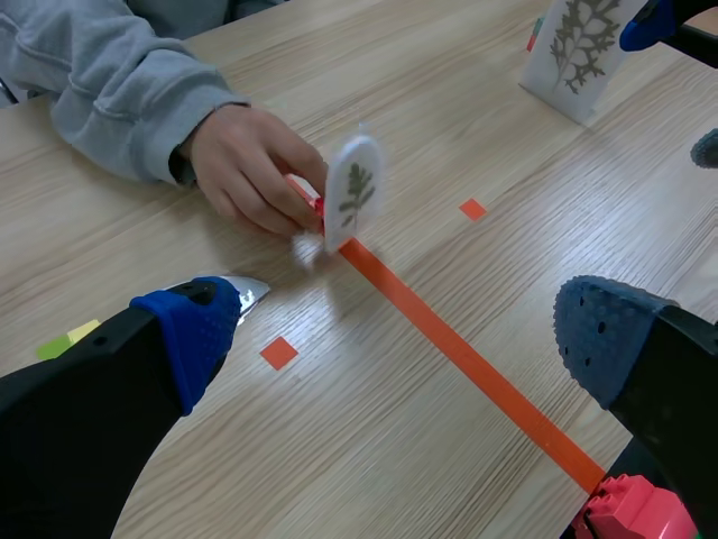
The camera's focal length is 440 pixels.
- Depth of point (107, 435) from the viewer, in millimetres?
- 76 mm
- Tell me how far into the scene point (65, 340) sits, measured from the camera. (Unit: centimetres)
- 31.7 cm
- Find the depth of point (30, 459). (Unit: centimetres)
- 6.1 cm
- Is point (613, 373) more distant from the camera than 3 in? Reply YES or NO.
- YES
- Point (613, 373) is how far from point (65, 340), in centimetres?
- 35.1 cm
